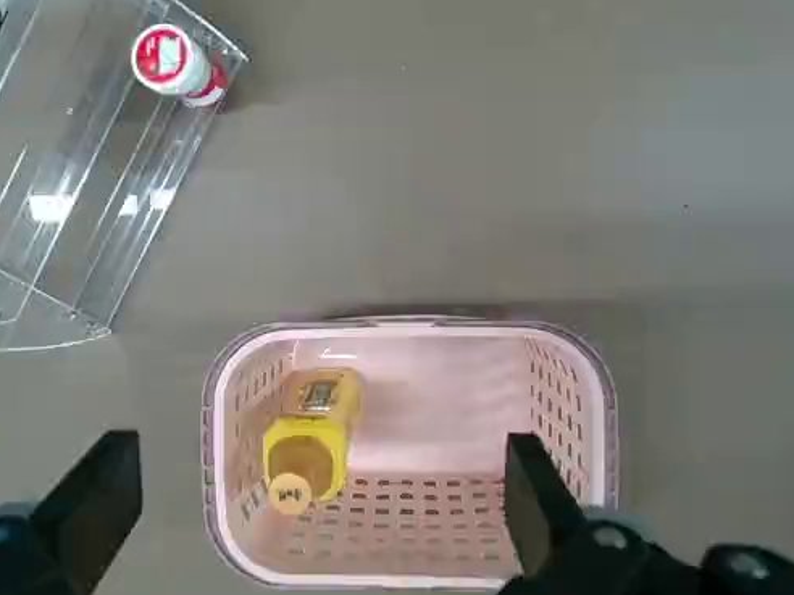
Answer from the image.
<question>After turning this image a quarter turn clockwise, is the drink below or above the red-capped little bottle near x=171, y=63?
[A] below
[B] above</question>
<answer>A</answer>
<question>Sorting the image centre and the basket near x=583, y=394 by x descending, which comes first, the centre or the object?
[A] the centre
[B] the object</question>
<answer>B</answer>
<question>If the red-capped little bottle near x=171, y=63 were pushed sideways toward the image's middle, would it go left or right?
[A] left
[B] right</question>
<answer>B</answer>
